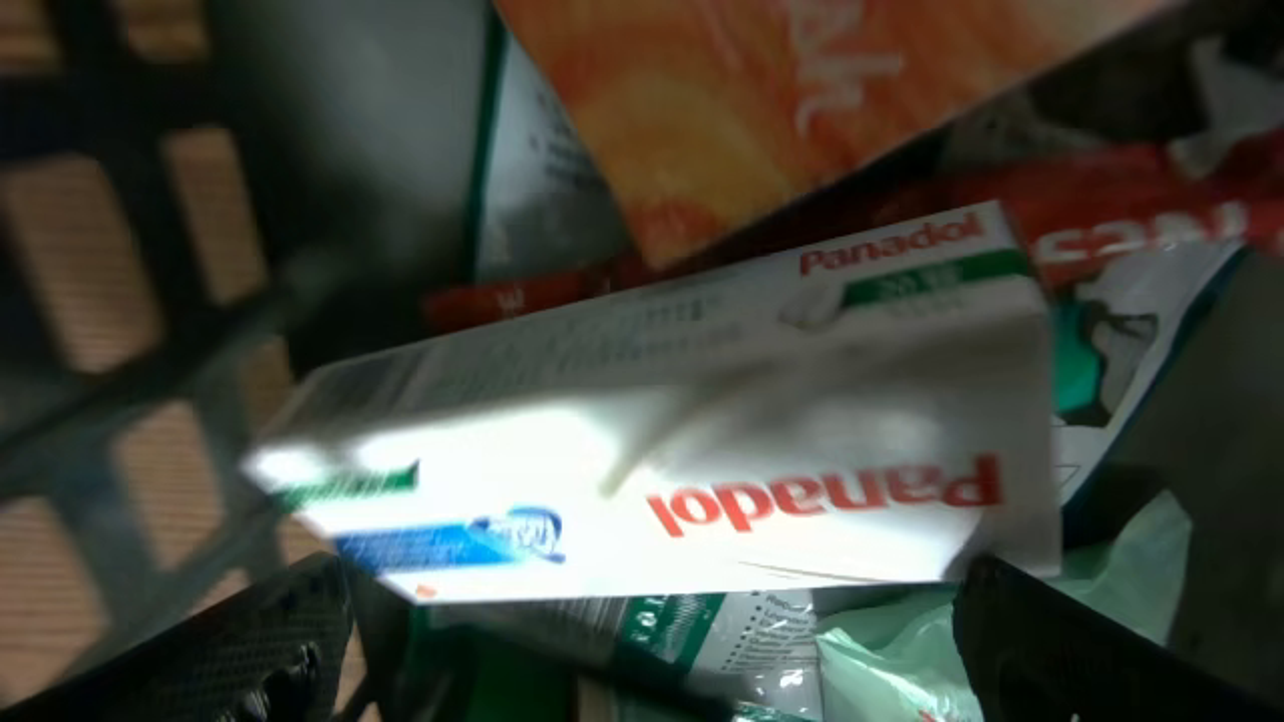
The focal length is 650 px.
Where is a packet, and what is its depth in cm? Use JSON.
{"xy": [751, 428], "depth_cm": 8.4}
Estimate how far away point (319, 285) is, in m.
0.124
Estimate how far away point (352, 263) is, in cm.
12.3
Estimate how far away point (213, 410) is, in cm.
10.4
